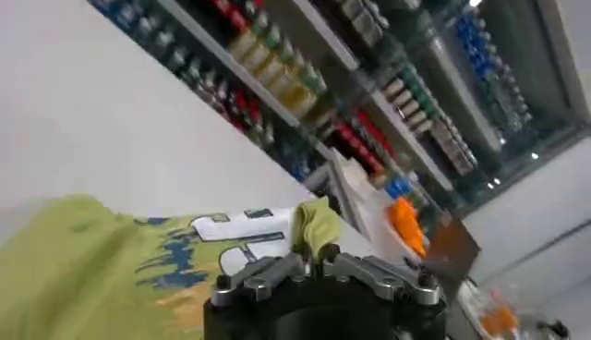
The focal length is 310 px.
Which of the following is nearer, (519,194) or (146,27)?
(146,27)

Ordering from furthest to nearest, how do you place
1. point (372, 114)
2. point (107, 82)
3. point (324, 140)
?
point (372, 114) → point (324, 140) → point (107, 82)

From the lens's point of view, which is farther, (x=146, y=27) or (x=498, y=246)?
(x=498, y=246)

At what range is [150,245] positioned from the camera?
271 mm

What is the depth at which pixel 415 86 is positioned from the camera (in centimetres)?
143.5

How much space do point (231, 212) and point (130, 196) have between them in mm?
142

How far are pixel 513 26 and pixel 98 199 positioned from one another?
1.771 meters

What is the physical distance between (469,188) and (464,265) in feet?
3.671

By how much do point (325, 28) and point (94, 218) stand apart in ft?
3.837

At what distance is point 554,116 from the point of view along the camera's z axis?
5.448 feet

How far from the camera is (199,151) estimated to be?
451 millimetres

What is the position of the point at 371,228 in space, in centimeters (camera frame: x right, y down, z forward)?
(23.6, 17.2, 95.9)

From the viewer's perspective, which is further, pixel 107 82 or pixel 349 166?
pixel 349 166

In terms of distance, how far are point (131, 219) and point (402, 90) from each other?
4.586 feet

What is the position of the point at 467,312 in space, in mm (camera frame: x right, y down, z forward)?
(676, 547, 1194)

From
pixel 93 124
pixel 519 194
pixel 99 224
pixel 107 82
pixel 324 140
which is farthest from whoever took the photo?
pixel 519 194

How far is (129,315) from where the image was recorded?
21.5cm

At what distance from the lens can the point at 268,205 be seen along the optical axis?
0.510m

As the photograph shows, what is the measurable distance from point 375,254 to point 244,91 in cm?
95.6

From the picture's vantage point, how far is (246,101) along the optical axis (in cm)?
138.3

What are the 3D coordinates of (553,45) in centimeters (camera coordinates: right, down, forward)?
(115.5, -57.6, 136.1)

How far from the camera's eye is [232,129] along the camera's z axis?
0.593 m

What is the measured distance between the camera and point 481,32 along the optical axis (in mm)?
1370
